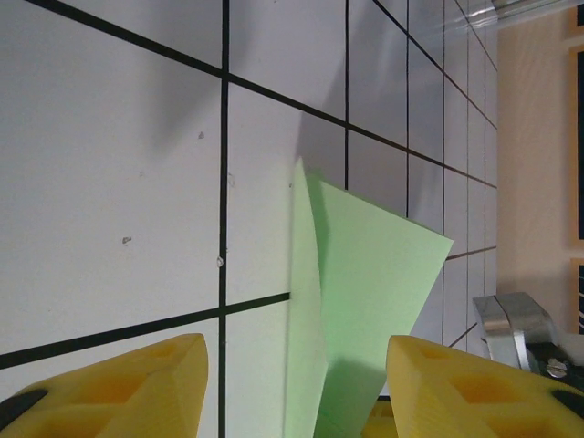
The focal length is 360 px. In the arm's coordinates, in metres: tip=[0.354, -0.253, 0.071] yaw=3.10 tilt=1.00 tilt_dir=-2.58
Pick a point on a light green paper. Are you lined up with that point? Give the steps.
Light green paper: at (307, 358)
Going straight down, the gripper lands at: (163, 318)
Error right in the picture ≈ 0.066 m
Error up in the picture ≈ -0.028 m
Picture right, in the arm's axes = (cos(yaw), sin(yaw)) = (cos(3.10), sin(3.10)) = (-0.999, 0.042)
Picture up, in the arm's axes = (-sin(yaw), cos(yaw)) = (-0.042, -0.999)
Move = error right * picture right + error up * picture up = 0.066 * (-0.999, 0.042) + (-0.028) * (-0.042, -0.999) = (-0.065, 0.031) m
New position = tip + move = (0.354, -0.253) + (-0.065, 0.031) = (0.289, -0.222) m
Length of the move = sqrt((-0.065)^2 + 0.031^2) = 0.072 m
Lined up (within 0.02 m)? 0.072 >= 0.02, so no
